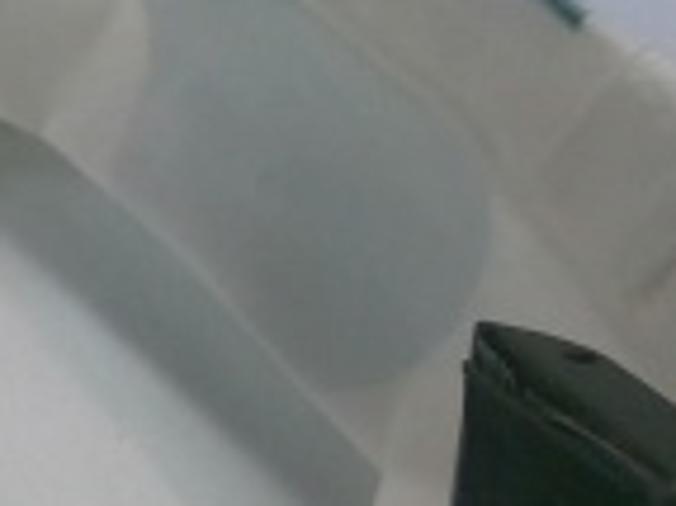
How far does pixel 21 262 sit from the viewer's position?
26.7cm

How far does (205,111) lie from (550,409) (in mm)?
161

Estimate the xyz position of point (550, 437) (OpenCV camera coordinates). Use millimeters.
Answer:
(17, 15, 90)

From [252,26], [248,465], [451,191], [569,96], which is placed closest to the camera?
[569,96]

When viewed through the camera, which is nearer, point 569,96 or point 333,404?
point 569,96

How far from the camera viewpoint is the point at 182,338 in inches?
10.17

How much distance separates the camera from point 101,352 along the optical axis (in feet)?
0.830

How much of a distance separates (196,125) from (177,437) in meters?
0.074

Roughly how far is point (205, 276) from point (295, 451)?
46 mm

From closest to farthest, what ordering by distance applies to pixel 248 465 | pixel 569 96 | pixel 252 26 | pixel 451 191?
pixel 569 96 → pixel 451 191 → pixel 252 26 → pixel 248 465

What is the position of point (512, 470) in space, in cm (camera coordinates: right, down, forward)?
(1.5, 2.0, 9.7)

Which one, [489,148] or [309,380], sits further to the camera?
[309,380]

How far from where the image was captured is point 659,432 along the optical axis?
8.6 centimetres

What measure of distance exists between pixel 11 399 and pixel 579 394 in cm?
18.1

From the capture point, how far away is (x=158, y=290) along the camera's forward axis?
266mm

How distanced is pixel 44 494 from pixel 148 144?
0.285 ft

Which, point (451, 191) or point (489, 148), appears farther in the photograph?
point (451, 191)

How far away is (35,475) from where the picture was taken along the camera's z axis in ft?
0.755

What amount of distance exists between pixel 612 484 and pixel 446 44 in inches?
3.92

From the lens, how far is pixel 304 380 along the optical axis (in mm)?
229

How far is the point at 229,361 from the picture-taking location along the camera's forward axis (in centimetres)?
25.5

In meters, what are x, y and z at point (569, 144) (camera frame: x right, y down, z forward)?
(0.030, -0.015, 0.155)

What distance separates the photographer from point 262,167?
0.234 m
